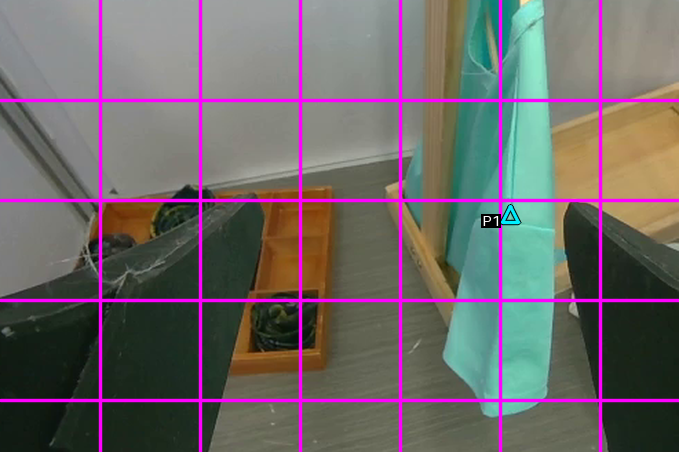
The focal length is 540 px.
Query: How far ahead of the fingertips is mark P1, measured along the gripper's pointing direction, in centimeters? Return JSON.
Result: {"estimate_cm": 10.1}
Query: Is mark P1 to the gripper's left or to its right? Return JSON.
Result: {"estimate": "right"}
